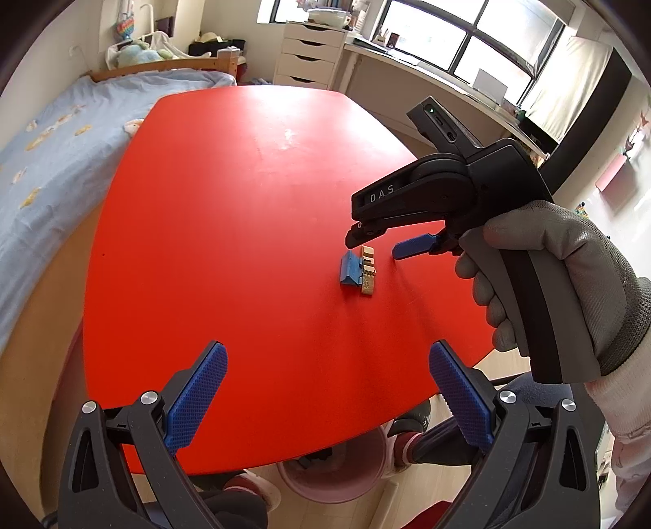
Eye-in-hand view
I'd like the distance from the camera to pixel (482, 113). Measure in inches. 54.2 inches
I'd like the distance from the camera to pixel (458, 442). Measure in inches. 12.0 inches
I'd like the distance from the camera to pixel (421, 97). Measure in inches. 57.3 inches
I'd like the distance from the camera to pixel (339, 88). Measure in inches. 46.1 inches
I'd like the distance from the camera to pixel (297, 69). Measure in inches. 41.4 inches
